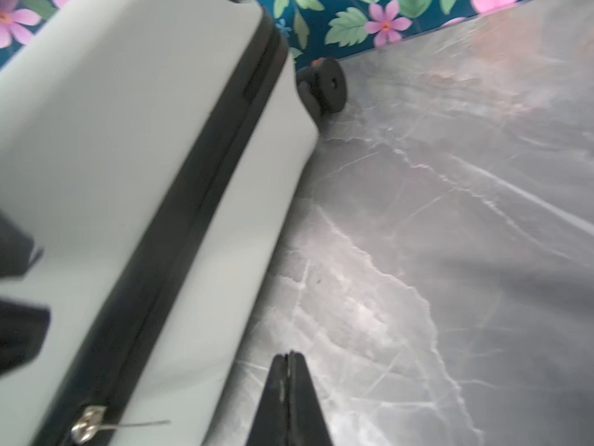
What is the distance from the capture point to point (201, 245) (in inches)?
6.81

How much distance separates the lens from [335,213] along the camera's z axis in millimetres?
266

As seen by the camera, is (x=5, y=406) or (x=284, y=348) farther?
(x=284, y=348)

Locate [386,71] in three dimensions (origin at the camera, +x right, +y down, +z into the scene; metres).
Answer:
(0.106, -0.169, 0.336)

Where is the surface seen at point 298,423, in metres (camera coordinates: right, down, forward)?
(0.000, 0.040, 0.065)

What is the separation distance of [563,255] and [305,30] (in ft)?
1.412

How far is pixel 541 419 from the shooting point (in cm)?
13.6

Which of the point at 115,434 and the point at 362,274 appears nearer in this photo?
the point at 115,434

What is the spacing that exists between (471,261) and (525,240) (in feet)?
0.099

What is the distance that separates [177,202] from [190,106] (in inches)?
2.15

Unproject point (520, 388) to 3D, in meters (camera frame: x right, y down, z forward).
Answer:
(0.105, 0.073, 0.145)

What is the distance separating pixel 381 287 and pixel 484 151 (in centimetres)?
12.2

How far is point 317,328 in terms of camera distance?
21.9cm

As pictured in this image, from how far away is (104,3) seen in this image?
5.41 inches

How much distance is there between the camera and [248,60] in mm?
196

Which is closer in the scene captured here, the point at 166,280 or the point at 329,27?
the point at 166,280

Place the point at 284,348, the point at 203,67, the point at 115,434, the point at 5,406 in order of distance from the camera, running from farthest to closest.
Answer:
the point at 284,348
the point at 203,67
the point at 115,434
the point at 5,406

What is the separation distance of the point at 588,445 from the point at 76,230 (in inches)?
9.16

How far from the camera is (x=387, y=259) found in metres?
0.215

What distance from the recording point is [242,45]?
19.2 centimetres

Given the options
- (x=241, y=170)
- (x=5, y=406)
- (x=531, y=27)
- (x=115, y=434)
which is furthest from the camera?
(x=531, y=27)

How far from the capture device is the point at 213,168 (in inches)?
6.92

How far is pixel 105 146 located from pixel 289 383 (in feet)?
0.428
